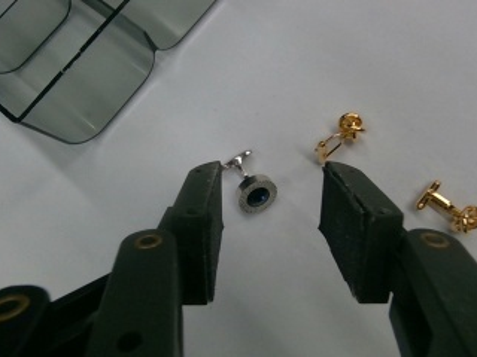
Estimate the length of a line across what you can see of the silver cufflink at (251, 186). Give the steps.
Real size: about 2.8 cm
Edges: (234, 158), (265, 208)
Size in pixels = sqrt((265 - 234)^2 + (208 - 158)^2) = 59 px
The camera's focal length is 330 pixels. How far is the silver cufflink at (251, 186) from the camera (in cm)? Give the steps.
Depth = focal length * real size / size in pixels = 330 * 2.8 / 59 = 15.7 cm
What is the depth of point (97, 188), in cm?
15.9
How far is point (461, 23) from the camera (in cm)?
16.1
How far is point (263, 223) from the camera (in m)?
0.15
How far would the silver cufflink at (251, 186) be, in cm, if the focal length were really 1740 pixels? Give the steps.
Depth = focal length * real size / size in pixels = 1740 * 2.8 / 59 = 82.6 cm
